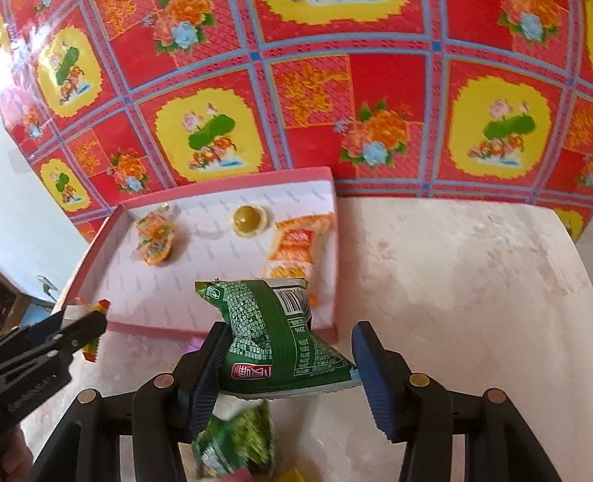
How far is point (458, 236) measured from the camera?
0.727 feet

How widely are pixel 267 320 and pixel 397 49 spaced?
0.21 meters

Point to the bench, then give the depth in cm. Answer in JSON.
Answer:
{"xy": [472, 295], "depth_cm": 18.1}

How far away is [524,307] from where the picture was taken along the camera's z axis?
157 millimetres

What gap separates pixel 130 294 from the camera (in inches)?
9.55

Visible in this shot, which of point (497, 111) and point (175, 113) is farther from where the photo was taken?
point (175, 113)

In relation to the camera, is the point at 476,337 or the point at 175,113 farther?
the point at 175,113

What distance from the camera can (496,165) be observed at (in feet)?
0.72

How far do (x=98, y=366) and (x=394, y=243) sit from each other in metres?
0.30

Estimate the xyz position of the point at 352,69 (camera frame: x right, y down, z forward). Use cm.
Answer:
(4.6, -14.1, 19.1)

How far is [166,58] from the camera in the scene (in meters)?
0.19

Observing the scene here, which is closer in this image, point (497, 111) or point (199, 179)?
point (497, 111)

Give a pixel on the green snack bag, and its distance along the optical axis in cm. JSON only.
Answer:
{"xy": [275, 341], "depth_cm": 9.7}

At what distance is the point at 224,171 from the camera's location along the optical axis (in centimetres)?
28.9

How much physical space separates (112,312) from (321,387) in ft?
0.80

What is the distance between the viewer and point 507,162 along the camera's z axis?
0.697 feet

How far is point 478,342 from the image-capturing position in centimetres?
15.5

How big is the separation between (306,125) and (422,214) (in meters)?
0.14

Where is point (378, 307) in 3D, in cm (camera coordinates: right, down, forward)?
(6.2, 4.9, 19.4)
